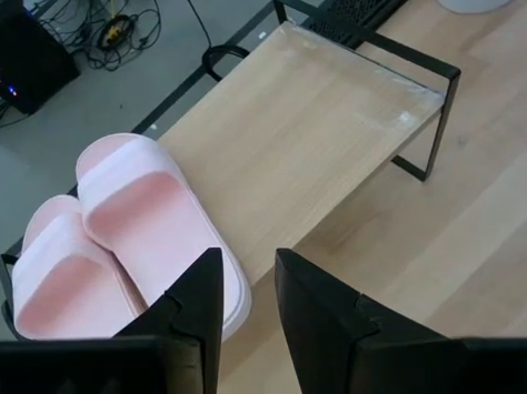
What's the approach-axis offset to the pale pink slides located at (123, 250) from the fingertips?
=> 7.4 in
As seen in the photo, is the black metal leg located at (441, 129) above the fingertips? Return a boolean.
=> True
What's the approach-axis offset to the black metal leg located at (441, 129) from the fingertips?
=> 9.3 in
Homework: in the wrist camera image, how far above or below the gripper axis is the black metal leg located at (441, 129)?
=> Up by 0.1 in
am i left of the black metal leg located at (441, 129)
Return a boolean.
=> True
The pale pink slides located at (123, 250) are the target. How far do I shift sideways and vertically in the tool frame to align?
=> Left by 3.6 in, then down by 3.8 in
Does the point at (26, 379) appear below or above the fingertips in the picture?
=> Below
